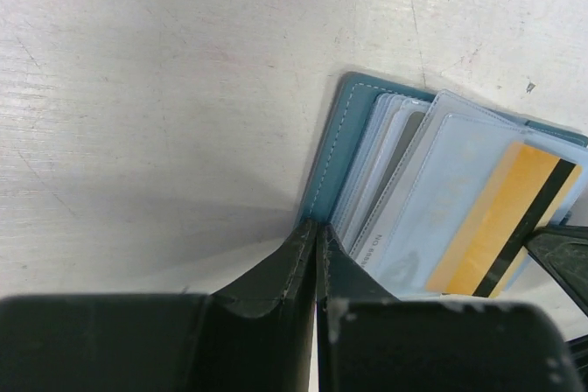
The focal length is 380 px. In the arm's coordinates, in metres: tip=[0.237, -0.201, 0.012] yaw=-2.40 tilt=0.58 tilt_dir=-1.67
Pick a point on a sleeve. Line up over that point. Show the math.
Sleeve: pixel (455, 178)
Where the gripper would land: (310, 221)
Gap right in the image ≈ 0.061 m
Gap up in the image ≈ 0.012 m
Image right, in the arm's axes = (cos(yaw), sin(yaw)) = (cos(-2.40), sin(-2.40)) = (-0.737, -0.675)
Image up, in the arm's axes = (-sin(yaw), cos(yaw)) = (0.675, -0.737)
Move = gap right * image right + gap up * image up = 0.061 * (-0.737, -0.675) + 0.012 * (0.675, -0.737) = (-0.037, -0.050) m
Target = tip + move = (0.237, -0.201) + (-0.037, -0.050) = (0.200, -0.251) m
Distance to move = sqrt((-0.037)^2 + (-0.050)^2) = 0.062 m
Already lined up (within 0.02 m)? 0.062 >= 0.02, so no
